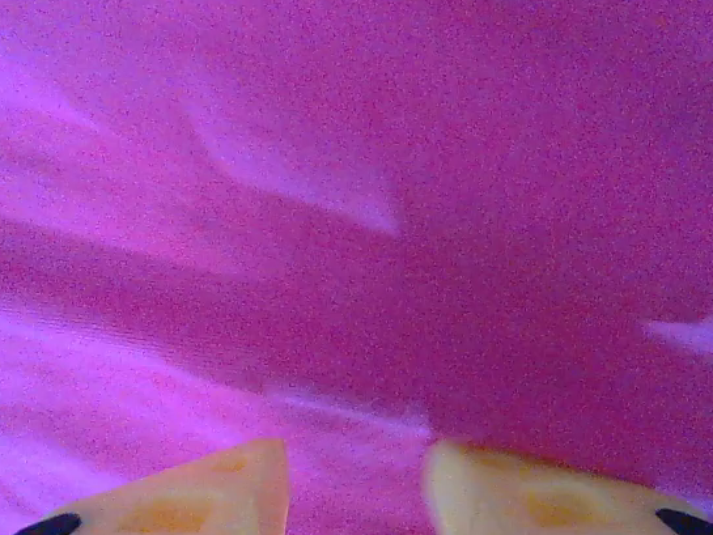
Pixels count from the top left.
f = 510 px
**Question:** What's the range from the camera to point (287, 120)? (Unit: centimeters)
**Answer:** 7.5 cm

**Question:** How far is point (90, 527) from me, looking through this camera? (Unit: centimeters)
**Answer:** 6.3 cm

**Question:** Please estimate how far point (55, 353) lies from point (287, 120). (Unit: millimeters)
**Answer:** 82 mm

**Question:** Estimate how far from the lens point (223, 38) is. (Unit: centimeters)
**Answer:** 7.4 cm

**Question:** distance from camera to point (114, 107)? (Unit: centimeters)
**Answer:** 8.5 cm

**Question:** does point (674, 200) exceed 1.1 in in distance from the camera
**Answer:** Yes

